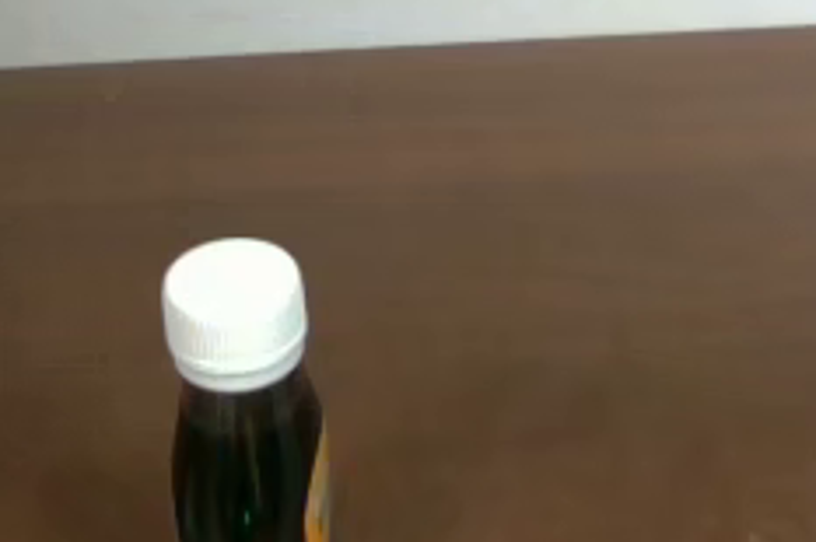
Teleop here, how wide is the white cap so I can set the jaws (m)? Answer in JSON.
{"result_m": 0.029}
